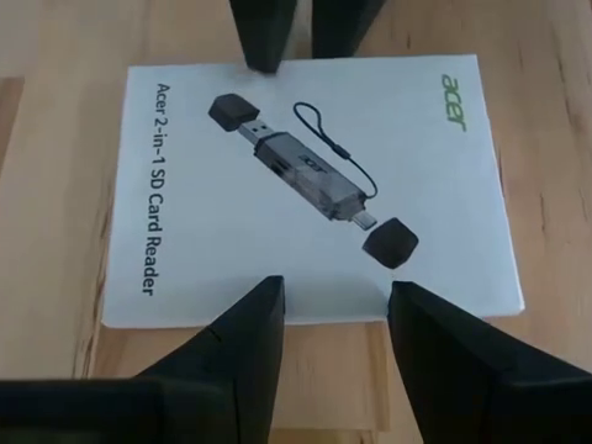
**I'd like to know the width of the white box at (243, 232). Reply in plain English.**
From the image, the width of the white box at (243, 232) is estimated at 10.7cm.

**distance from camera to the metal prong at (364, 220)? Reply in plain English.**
From the viewpoint of this photo, the metal prong at (364, 220) is 10.9cm away.

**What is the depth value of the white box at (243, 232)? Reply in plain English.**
The white box at (243, 232) sits 10.9cm from the camera.

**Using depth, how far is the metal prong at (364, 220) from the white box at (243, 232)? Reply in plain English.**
The distance from the metal prong at (364, 220) to the white box at (243, 232) is 3.3cm.

